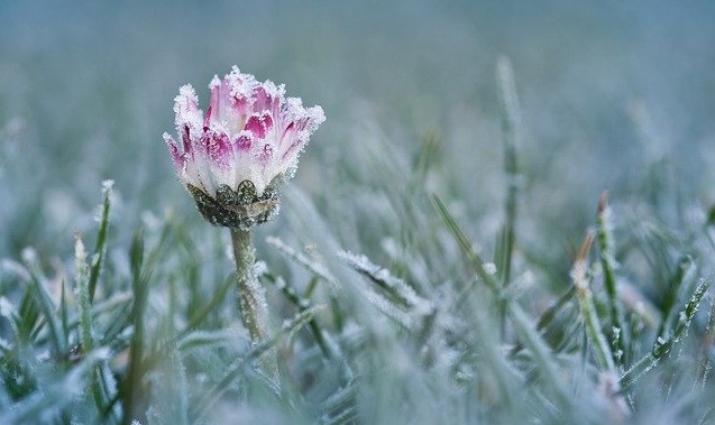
Operator: Quick one: depth of the flower stem @ (x=251, y=296)?
Robot: 12.2 centimeters
